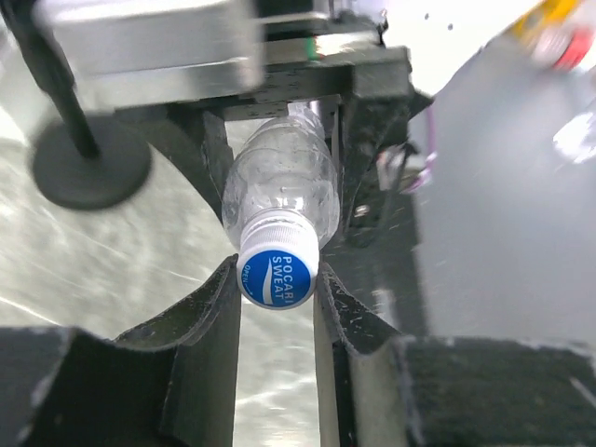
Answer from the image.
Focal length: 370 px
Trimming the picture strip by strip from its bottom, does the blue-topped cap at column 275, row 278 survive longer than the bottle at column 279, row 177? no
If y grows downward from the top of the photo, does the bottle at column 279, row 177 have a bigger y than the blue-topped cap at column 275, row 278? no
